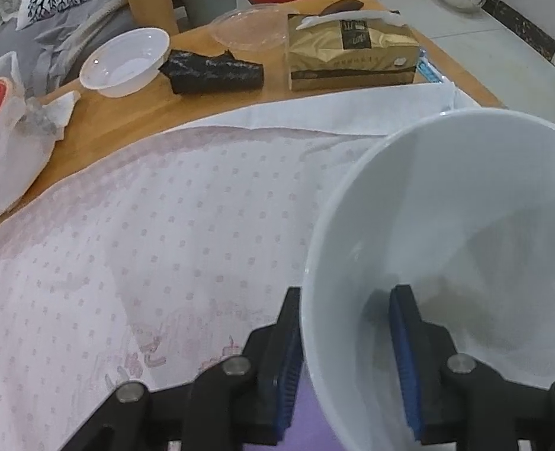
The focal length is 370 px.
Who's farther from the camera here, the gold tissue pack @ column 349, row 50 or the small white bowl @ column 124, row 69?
The small white bowl.
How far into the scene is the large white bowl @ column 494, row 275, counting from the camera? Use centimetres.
13.8 cm.
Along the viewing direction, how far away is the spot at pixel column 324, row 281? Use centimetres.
9.1 cm.
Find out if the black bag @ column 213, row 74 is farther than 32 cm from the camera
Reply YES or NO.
YES.
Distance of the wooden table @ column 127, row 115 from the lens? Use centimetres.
43.5 cm.
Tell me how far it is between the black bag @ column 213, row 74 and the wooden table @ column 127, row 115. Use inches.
5.0 in.
